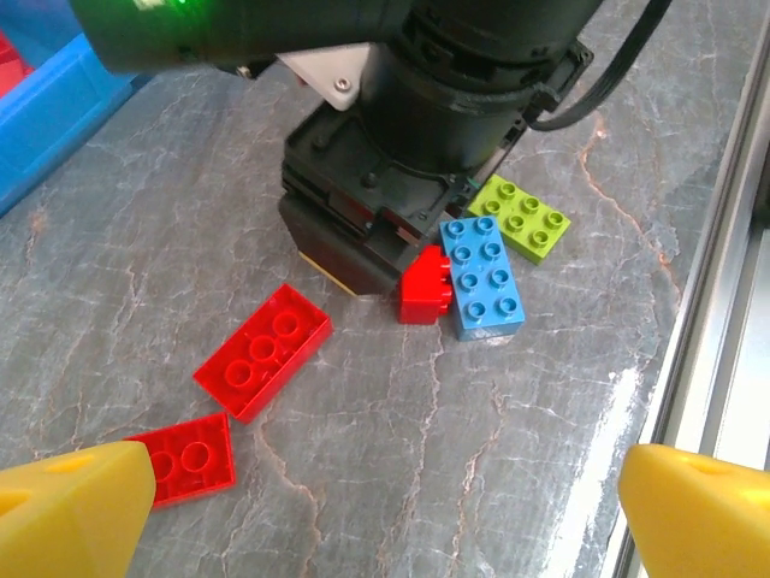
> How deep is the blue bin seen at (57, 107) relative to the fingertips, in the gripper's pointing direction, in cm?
21.6 centimeters.
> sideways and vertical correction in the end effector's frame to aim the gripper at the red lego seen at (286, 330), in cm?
4.9 centimeters to the left; 4.9 centimeters down.
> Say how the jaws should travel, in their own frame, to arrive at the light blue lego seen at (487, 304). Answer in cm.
5.2 centimeters to the right; 3.9 centimeters down; 14.4 centimeters forward.
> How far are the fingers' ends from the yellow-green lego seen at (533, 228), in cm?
20.9 centimeters.
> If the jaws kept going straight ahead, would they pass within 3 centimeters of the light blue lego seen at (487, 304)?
Nope.
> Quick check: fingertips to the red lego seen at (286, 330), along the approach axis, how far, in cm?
13.4 centimeters.
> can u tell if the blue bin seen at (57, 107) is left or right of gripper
Left.
